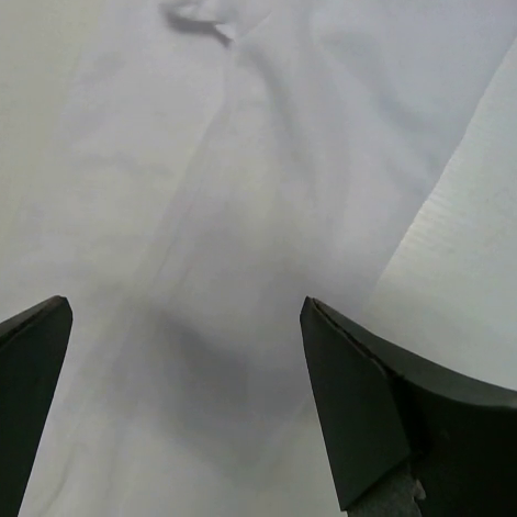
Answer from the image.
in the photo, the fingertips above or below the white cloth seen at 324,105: Below.
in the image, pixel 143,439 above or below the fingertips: Below.
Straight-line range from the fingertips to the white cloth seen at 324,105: 5 in.
